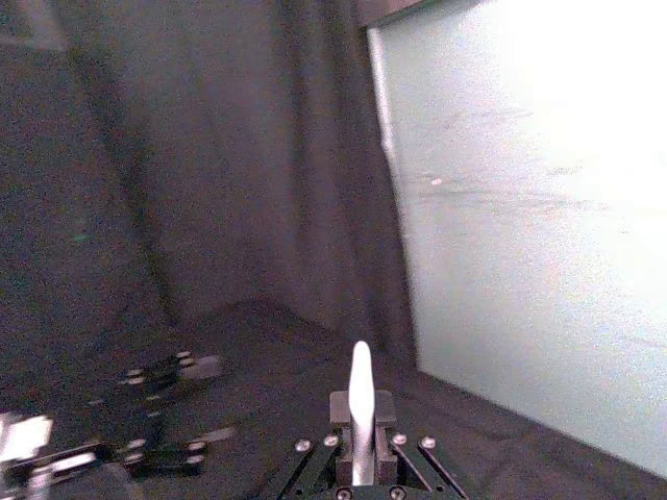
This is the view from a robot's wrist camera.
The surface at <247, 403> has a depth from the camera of 50.2cm.
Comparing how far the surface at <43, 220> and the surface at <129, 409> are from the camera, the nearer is the surface at <129, 409>.
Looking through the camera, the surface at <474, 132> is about 68.0cm away.
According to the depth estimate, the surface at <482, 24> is 61.5cm from the camera.
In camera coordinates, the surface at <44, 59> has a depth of 60.1cm.
